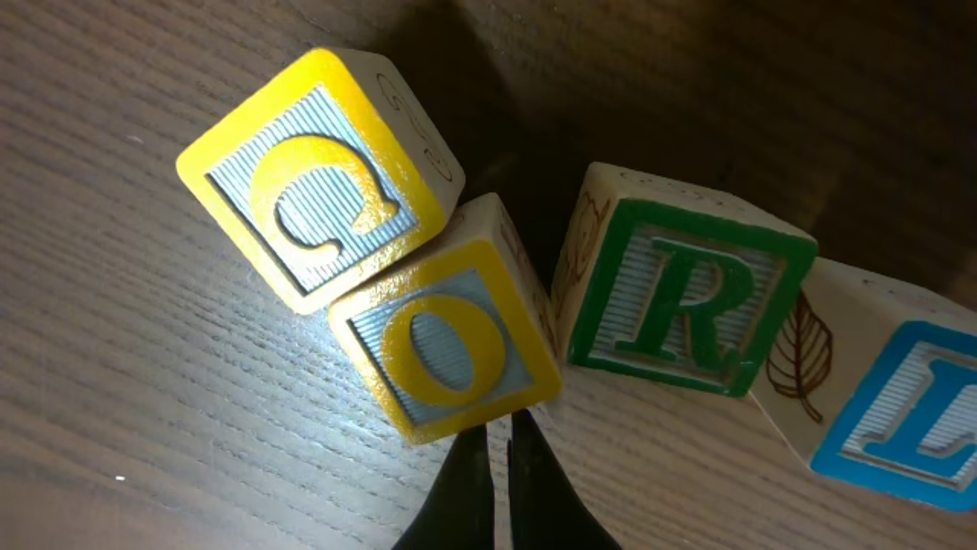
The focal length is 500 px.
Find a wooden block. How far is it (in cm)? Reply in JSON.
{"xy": [324, 174], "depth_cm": 7.0}
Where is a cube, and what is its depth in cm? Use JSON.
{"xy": [443, 327], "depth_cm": 7.6}
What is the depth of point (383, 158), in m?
0.068
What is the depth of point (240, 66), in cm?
9.4
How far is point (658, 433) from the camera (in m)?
0.117
